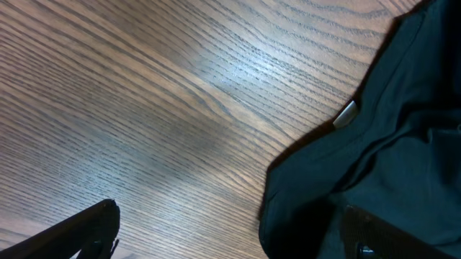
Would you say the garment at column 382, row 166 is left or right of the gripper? right
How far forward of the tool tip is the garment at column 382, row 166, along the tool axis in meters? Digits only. 0.115
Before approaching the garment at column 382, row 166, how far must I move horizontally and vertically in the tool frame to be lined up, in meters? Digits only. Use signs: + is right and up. [0.145, -0.058]
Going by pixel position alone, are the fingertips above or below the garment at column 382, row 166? below
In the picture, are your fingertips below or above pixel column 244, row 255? above
